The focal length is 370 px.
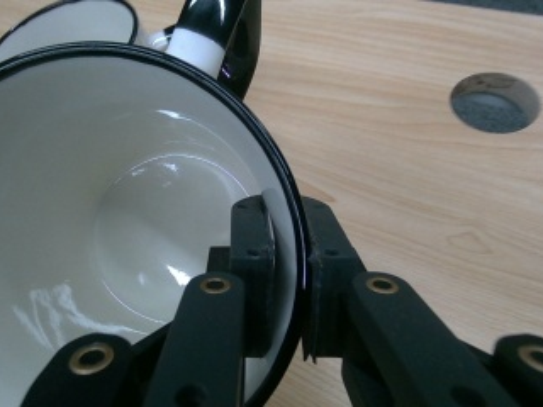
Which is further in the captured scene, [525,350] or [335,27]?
[335,27]

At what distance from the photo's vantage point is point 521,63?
0.249 meters

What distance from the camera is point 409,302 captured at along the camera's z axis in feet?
0.217

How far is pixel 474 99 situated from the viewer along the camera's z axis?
24.6 cm

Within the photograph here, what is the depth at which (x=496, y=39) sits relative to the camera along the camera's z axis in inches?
10.29

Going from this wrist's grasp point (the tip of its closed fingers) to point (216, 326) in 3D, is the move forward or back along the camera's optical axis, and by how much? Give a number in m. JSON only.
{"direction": "back", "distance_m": 0.054}

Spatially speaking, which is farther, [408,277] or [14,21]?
[14,21]

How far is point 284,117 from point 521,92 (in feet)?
0.488

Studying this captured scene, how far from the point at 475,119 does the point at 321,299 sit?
0.212 meters

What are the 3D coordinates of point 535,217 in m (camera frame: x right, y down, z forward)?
(0.138, 0.008, 0.201)

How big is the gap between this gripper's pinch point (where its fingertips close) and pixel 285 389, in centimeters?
10.7

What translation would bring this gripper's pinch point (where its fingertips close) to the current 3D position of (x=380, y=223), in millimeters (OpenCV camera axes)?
(60, 5, 99)

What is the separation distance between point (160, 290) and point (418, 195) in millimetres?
152

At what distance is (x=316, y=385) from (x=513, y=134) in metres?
0.182

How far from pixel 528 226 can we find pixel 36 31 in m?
0.286

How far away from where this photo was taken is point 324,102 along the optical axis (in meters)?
0.258

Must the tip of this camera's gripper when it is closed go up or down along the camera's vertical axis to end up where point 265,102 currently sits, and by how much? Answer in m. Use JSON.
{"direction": "up", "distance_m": 0.079}

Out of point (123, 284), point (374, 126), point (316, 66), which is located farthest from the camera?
point (316, 66)

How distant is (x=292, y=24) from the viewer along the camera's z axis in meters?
0.301

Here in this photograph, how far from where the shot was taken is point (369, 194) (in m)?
0.221

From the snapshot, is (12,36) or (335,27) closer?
(12,36)

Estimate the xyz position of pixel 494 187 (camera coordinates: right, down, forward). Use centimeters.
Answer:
(12.3, -0.9, 21.2)

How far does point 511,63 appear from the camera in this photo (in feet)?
0.821

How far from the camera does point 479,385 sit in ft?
0.163

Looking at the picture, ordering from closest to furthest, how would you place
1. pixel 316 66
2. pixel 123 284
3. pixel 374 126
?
pixel 123 284 → pixel 374 126 → pixel 316 66

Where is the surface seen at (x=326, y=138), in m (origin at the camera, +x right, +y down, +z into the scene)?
(0.035, -0.043, 0.244)

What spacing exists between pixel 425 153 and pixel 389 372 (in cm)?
19.6
